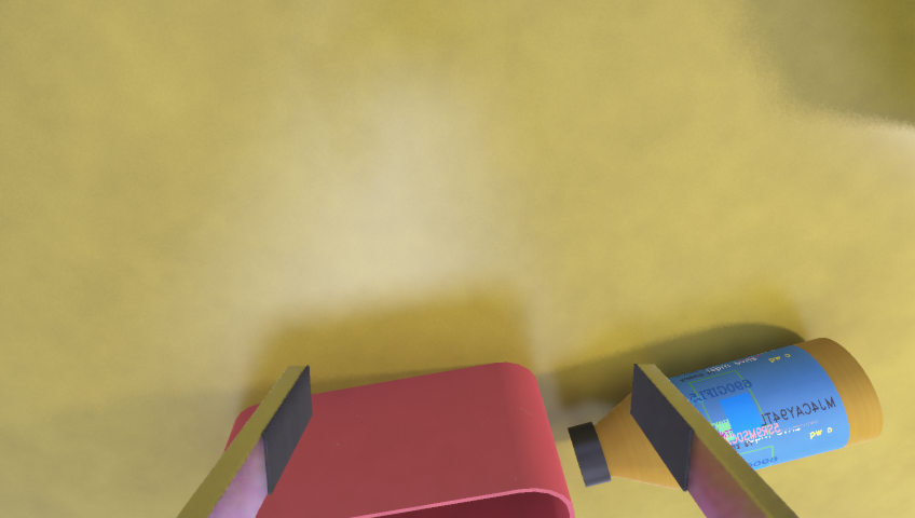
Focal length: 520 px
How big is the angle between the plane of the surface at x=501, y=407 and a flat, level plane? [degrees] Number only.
90
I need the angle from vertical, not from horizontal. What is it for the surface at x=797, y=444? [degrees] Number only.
82
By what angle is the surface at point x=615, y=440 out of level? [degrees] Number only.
67
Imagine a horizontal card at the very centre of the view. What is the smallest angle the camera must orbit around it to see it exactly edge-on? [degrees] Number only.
58
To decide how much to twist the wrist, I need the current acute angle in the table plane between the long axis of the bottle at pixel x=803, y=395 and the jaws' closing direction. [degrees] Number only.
18
